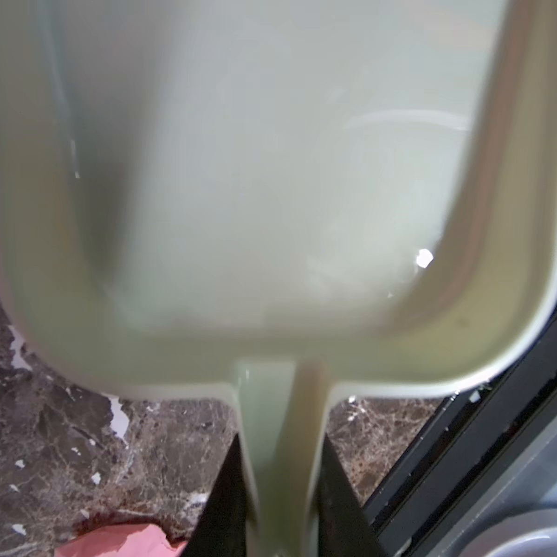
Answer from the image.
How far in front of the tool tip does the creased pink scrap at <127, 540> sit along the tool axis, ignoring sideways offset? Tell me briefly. Roughly 2.3 centimeters ahead of the tips.
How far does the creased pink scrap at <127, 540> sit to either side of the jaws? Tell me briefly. Should be 7.6 centimeters left.
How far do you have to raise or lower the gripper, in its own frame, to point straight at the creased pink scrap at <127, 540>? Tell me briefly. Offset is 9.7 centimeters down.
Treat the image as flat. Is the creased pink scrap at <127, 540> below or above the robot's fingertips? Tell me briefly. The creased pink scrap at <127, 540> appears below the robot's fingertips in the image.
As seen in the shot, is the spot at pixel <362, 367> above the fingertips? Yes.
